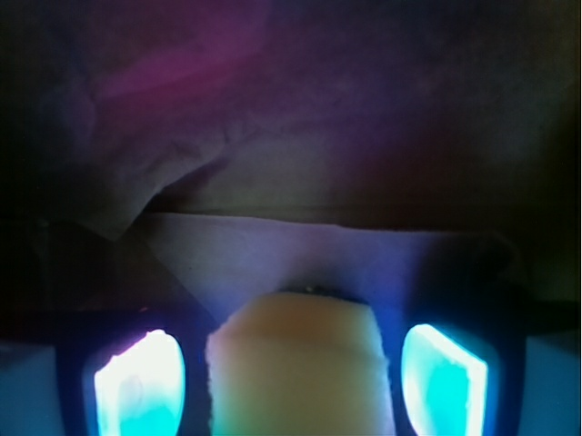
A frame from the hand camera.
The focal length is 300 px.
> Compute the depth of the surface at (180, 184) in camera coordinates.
9.7 centimeters.
